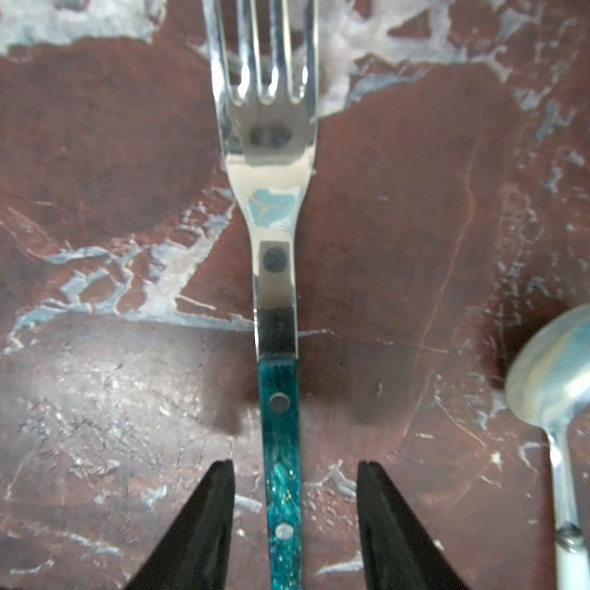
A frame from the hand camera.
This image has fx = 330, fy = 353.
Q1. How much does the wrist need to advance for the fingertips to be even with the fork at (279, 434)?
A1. 0.010 m.

